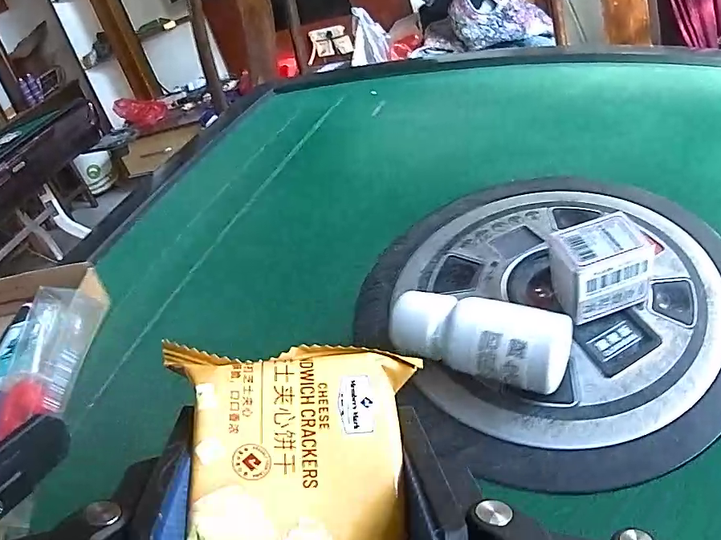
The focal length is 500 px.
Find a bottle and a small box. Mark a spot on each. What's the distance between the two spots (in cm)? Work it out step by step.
Bottle: at (519, 346), depth ≈ 19.2 cm
Small box: at (604, 262), depth ≈ 20.1 cm
Offset across the image ≈ 6.3 cm
Depth offset = 20.1 − 19.2 = 0.9 cm
Straight-line distance = √(offset across the image² + depth offset²) = √(6.3² + 0.9²) = 6.4 cm
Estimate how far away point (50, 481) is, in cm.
25.9
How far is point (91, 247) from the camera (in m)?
0.473
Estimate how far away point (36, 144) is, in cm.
156.1
